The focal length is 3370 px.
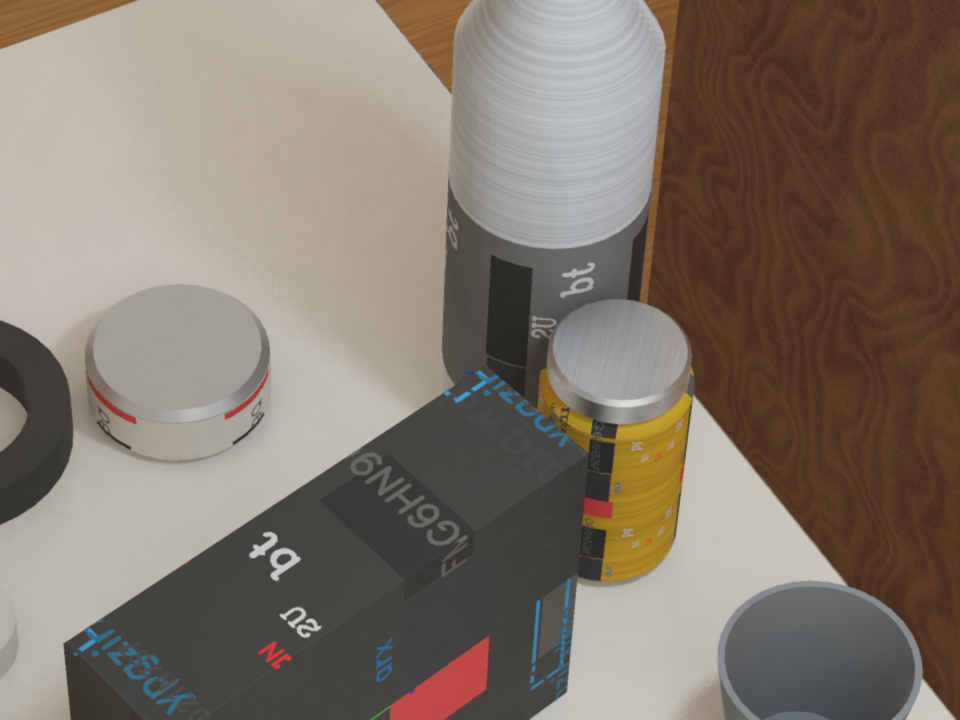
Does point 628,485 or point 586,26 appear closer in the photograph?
point 586,26

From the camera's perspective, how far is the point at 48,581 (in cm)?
149.8

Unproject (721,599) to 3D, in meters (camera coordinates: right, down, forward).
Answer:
(0.108, 0.107, 1.504)

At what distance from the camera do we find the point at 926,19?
1760mm

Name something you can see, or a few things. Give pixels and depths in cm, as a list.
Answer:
- can (178, 372): 153.5 cm

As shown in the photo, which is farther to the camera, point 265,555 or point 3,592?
point 3,592

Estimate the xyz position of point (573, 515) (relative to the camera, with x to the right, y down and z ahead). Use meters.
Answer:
(0.038, 0.063, 1.368)

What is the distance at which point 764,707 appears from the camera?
145.3 cm

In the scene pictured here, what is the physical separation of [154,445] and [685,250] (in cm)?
66.0

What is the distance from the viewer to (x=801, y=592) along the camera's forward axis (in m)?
1.416

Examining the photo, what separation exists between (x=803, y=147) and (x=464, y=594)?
65.7cm

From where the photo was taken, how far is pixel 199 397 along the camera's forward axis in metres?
1.526

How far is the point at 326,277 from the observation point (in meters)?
1.625

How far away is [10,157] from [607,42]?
41.8 cm

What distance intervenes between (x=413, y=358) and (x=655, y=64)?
10.19 inches

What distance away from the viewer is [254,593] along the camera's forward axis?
129.2 centimetres

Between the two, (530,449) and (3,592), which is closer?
(530,449)

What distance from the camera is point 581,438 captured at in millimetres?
1433
